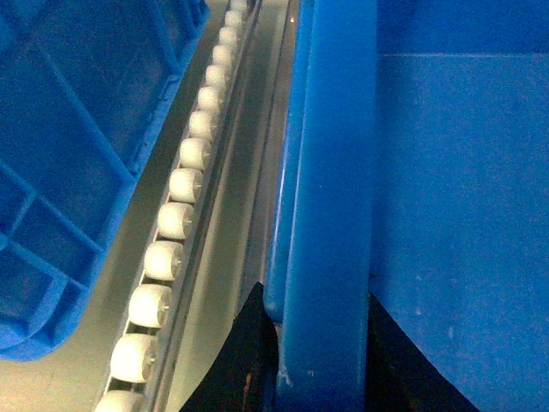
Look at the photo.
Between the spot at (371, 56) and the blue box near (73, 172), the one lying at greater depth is the blue box near (73, 172).
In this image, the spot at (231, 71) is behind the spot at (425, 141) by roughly 15 cm.
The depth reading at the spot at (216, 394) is 6 cm.
